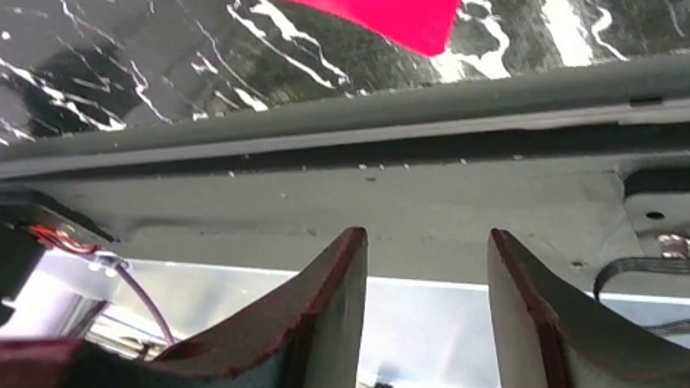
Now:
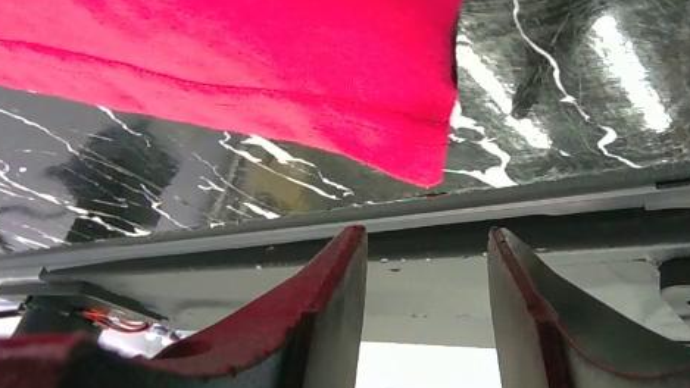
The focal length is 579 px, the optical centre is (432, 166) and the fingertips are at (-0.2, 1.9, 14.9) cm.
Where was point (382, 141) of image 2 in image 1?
[394, 8]
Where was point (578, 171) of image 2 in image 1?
[569, 61]
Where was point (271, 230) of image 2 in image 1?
[250, 139]
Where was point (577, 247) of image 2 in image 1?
[551, 156]
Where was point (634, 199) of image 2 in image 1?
[609, 115]
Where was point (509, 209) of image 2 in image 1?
[491, 122]
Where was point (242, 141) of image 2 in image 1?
[250, 9]
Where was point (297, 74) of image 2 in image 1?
out of view
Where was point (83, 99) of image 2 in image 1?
out of view
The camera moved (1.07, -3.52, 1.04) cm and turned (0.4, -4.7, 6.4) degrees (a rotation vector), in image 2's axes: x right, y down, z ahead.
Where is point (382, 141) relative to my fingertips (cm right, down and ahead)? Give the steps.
Match in image 1: (394, 8)
Lens distortion: small
With the camera's turn undone = (394, 8) rotated by (-0.4, 4.7, -6.4) degrees = (424, 15)
Disparity in y = 15 - 141 = -126 px
Pixels from centre = 15 - 166 = -151 px
Depth = (focal length · move down - pixels from centre · move ahead) / disparity = (579 · (-3.52) - (-151) · 1.04) / (-126) = (-2038.08 - (-157.04)) / (-126) = -1881.04 / (-126) = 14.9 cm
Right of the camera = (x - centre x) · depth / focal length = (382 - 432) · 14.9 / 579 = -1.3 cm
Down from the camera = (y - centre y) · depth / focal length = (141 - 166) · 14.9 / 579 = -0.6 cm
Offset = (right, down, depth) - fingertips = (-1.3, -0.6, 14.9) - (-0.2, 1.9, 14.9) = (-1.1, -2.5, 0.0) cm
Would closing now pinch that exact spot? no
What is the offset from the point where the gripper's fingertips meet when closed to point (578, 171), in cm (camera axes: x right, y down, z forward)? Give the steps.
Match in image 1: (569, 61)
Lens distortion: small
With the camera's turn undone = (569, 61) rotated by (-0.4, 4.7, -6.4) degrees = (607, 45)
Disparity in y = 45 - 171 = -126 px
Pixels from centre = 45 - 166 = -121 px
Depth = (focal length · move down - pixels from centre · move ahead) / disparity = (579 · (-3.52) - (-121) · 1.04) / (-126) = (-2038.08 - (-125.84)) / (-126) = -1912.24 / (-126) = 15.2 cm
Right of the camera = (x - centre x) · depth / focal length = (578 - 432) · 15.2 / 579 = 3.8 cm
Down from the camera = (y - centre y) · depth / focal length = (171 - 166) · 15.2 / 579 = 0.1 cm
Offset = (right, down, depth) - fingertips = (3.8, 0.1, 15.2) - (-0.2, 1.9, 14.9) = (4.0, -1.8, 0.3) cm
Would closing now pinch that exact spot? no
